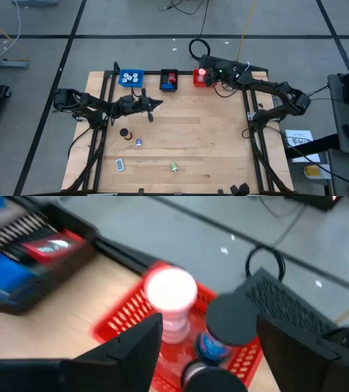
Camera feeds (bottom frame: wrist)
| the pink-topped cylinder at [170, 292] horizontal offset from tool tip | 1.1 inches to the left |
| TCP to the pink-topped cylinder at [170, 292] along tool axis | 2.3 inches |
